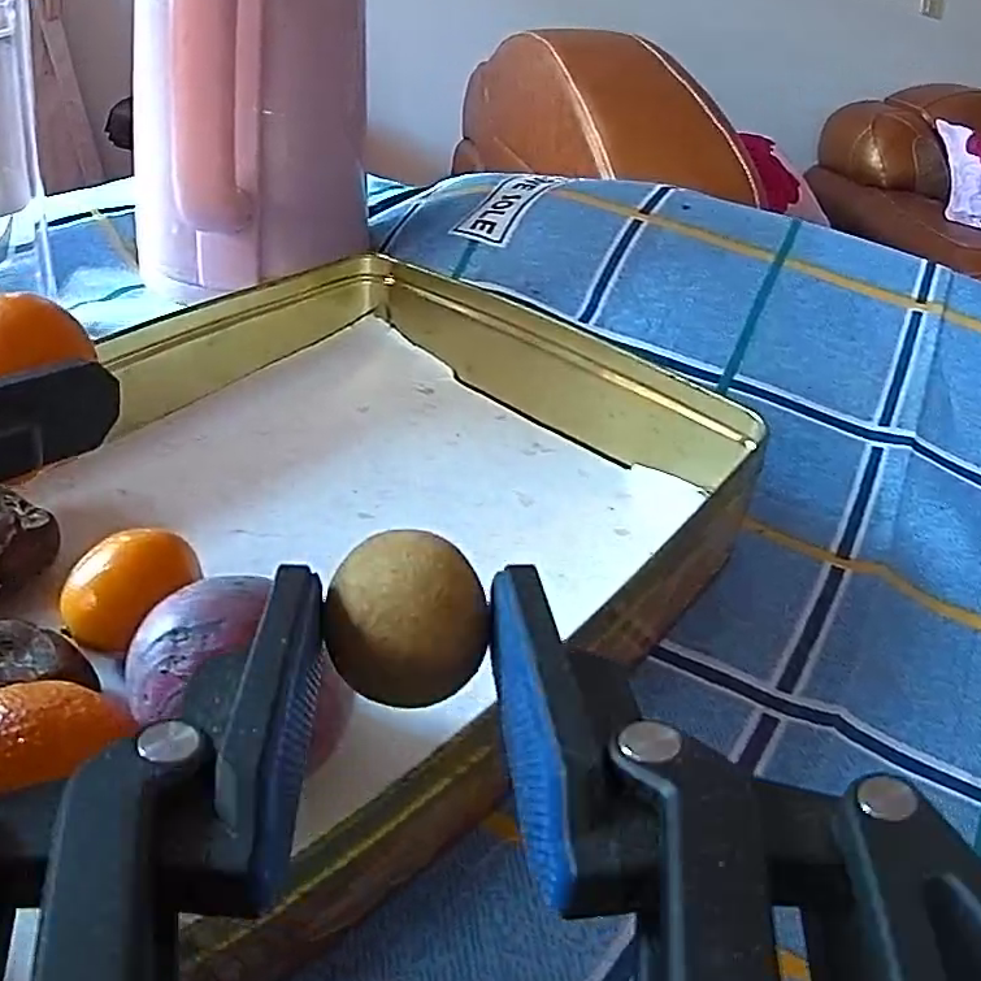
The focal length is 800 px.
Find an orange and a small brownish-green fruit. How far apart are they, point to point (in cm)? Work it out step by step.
Orange: at (112, 589), depth ≈ 19.3 cm
Small brownish-green fruit: at (407, 617), depth ≈ 11.1 cm
Offset across the image ≈ 7.8 cm
Depth offset = 19.3 - 11.1 = 8.2 cm
Total distance = √(offset across the image² + depth offset²) = √(7.8² + 8.2²) = 11.3 cm
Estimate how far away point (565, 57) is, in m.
1.32
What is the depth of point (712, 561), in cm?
23.6
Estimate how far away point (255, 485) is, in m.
0.28
